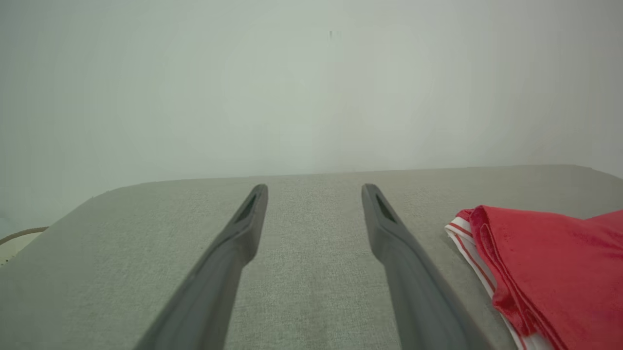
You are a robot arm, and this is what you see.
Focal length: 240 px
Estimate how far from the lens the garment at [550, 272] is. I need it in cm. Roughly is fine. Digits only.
18

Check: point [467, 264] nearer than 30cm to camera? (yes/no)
yes

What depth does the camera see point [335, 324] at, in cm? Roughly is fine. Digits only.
17

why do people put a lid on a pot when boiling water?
A lid traps heat and steam, so the water boils faster.

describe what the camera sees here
Two dark gripper fingers reach over a plain grey-green surface with a pale wall behind it and a folded red cloth with white striped edging at the right.

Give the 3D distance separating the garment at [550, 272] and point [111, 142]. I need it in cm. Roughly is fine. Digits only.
73

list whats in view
gripper fingers, red and white cloth, grey-green surface, pale wall

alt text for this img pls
Robot gripper over a mostly bare surface with red fabric off to one side.

